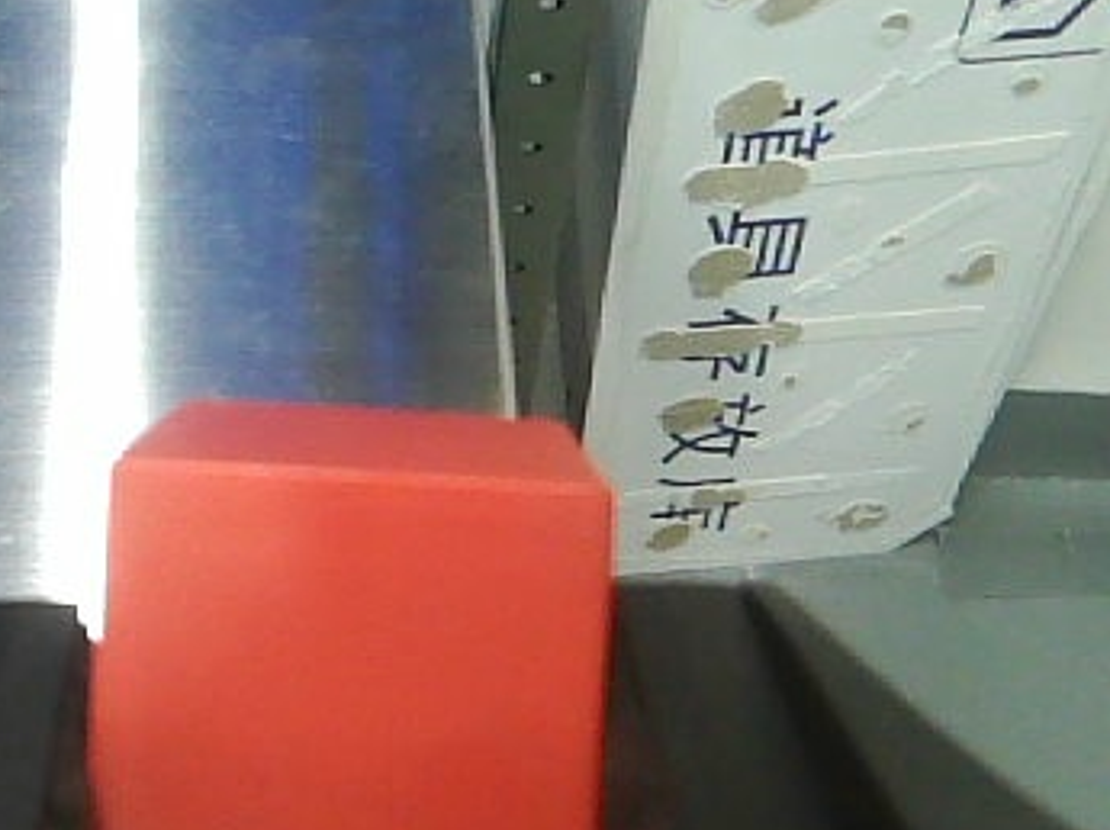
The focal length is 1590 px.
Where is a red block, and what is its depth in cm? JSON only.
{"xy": [352, 667], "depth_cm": 10.4}
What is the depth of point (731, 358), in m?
1.053
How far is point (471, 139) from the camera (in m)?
0.390
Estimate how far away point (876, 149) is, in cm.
93.6
